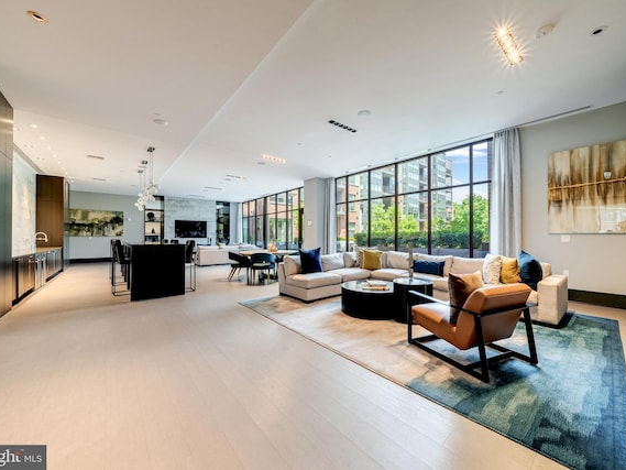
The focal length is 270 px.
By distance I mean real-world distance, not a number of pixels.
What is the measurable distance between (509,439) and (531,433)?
18 cm

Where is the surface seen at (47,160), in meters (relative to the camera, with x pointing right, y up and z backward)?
(-7.18, 2.03, -7.58)

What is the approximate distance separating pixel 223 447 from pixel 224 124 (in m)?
5.16

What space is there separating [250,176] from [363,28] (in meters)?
7.71

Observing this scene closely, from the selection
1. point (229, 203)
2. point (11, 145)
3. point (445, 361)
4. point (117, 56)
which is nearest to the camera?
point (445, 361)

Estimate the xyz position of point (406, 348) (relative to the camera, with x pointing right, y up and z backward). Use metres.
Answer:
(1.05, -1.26, -2.94)

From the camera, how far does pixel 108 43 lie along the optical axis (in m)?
3.00

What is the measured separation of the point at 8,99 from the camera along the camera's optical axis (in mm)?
4303

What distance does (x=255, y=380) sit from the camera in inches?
94.0

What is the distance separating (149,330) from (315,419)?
9.51 ft

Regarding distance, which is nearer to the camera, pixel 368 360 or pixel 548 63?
pixel 368 360

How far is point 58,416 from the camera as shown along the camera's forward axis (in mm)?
1936

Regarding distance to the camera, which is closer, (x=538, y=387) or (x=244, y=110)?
(x=538, y=387)

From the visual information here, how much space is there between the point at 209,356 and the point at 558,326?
452 centimetres

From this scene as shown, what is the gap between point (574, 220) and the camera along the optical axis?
15.4ft

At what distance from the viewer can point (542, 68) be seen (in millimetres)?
3361

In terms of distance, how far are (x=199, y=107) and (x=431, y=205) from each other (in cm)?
568

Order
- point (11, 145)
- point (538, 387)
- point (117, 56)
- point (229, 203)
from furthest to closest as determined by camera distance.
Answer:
point (229, 203)
point (11, 145)
point (117, 56)
point (538, 387)

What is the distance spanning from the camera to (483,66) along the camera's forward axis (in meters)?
3.33

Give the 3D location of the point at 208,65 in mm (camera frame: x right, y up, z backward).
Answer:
(-1270, 2076, -3347)

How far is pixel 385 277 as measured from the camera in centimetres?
575

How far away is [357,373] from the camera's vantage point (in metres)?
2.45

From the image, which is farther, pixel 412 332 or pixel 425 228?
pixel 425 228
